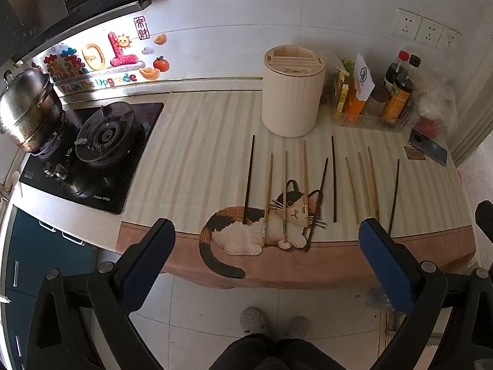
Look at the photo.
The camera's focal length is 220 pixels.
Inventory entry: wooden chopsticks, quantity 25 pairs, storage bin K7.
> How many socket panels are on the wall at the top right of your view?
Three
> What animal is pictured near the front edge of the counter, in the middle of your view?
A cat
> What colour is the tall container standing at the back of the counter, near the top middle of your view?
Cream
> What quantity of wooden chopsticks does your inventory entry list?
25 pairs
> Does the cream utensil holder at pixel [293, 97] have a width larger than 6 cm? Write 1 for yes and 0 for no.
1
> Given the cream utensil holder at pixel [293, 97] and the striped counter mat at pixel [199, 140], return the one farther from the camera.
The striped counter mat, it's more distant.
